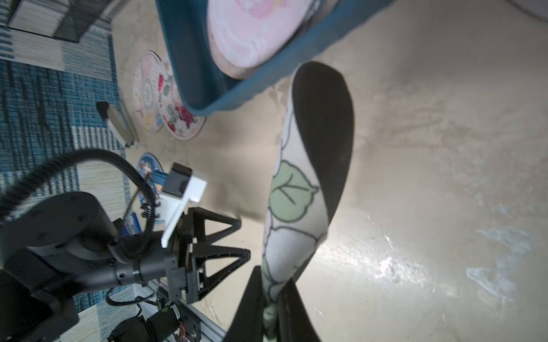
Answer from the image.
1. Figure out whether the spot at (61, 122) or the storage box at (190, 59) is nearer the camera.
the storage box at (190, 59)
2. How far away from the viewer does the spot at (158, 84) sit? No need to be exact.
17 inches
3. Could you figure out which of the spot at (74, 107) and the spot at (496, 205) is farther away?
the spot at (74, 107)
4. Which of the spot at (320, 325) and the spot at (322, 230) is the camera farther from?
the spot at (320, 325)
5. How much is the distance from the storage box at (190, 59) to the spot at (158, 84)? No need to be exact.
8 inches
6. What's the depth of the spot at (274, 92) in this frame? No need to be exact.
11 inches
7. Using depth, how far is the spot at (320, 325) from the spot at (496, 205)? No need to be exact.
10 inches
